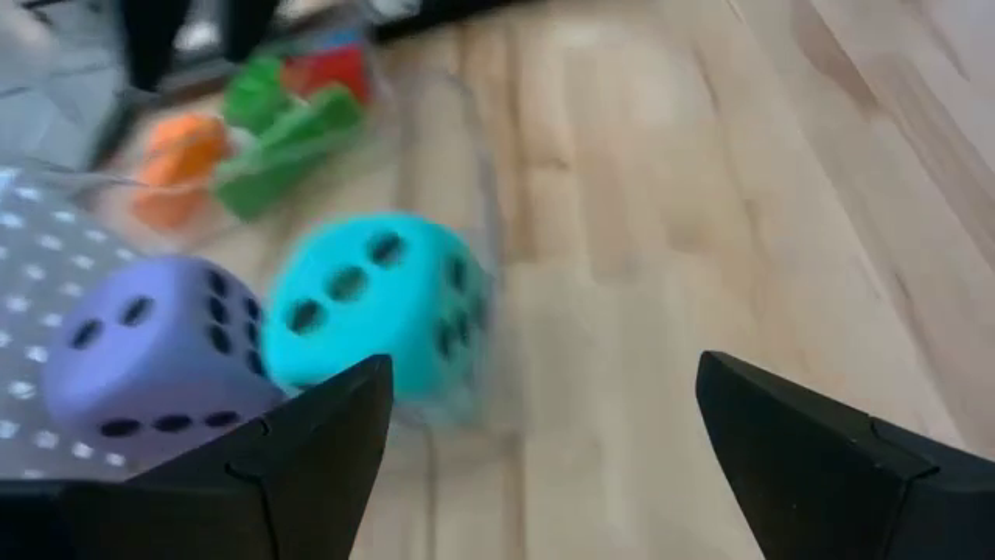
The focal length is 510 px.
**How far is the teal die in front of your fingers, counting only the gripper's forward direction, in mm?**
87

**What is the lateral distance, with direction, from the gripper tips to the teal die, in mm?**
58 left

